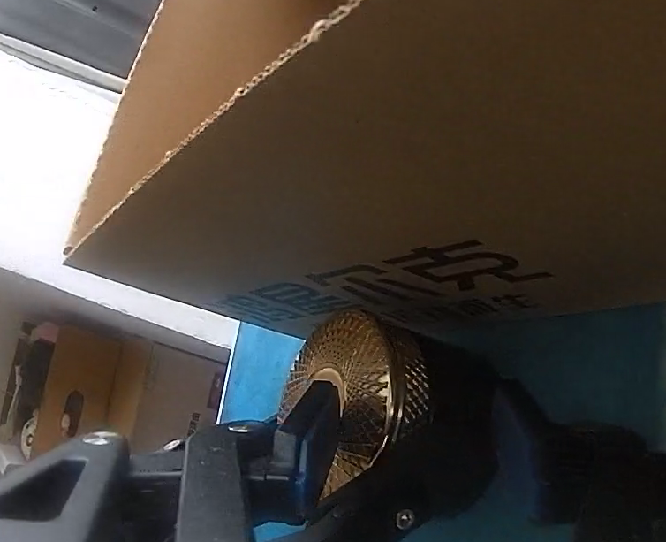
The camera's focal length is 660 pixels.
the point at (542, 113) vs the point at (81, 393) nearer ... The point at (542, 113)
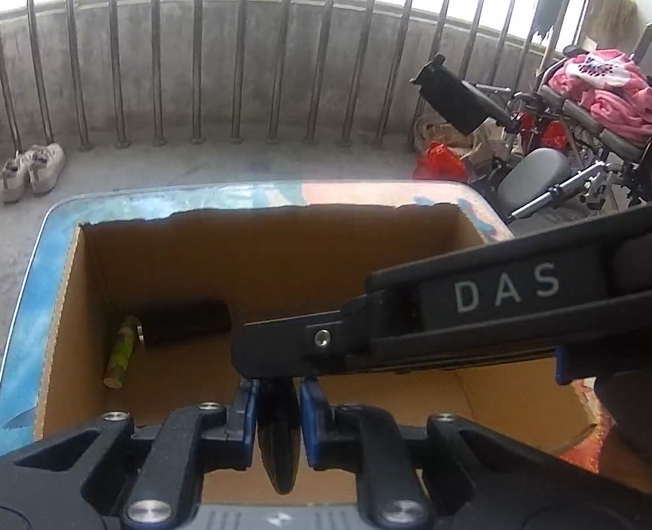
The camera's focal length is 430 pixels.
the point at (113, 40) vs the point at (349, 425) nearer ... The point at (349, 425)
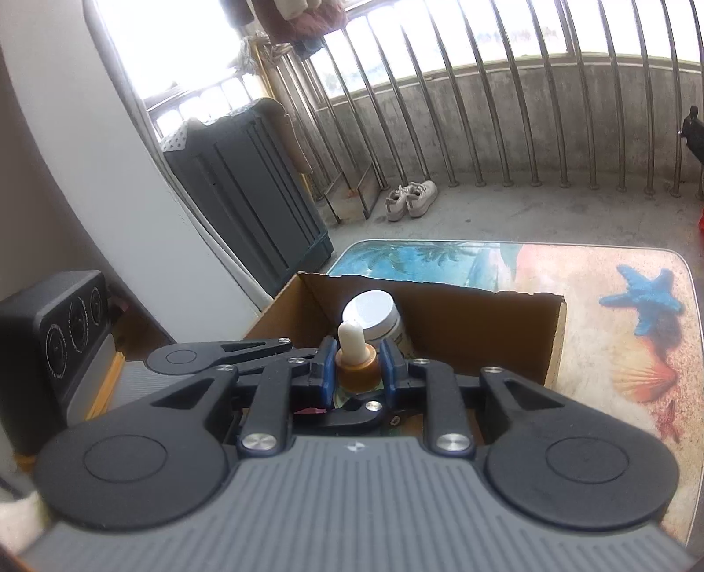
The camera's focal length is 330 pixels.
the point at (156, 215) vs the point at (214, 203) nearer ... The point at (156, 215)
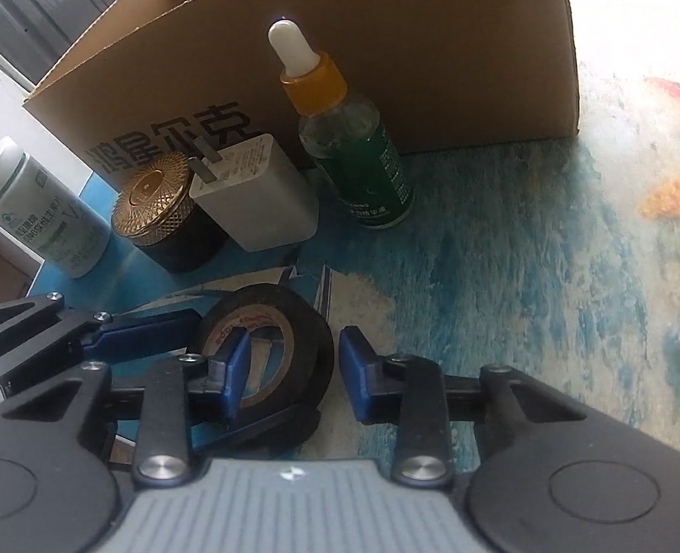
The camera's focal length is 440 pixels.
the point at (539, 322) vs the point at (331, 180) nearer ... The point at (539, 322)
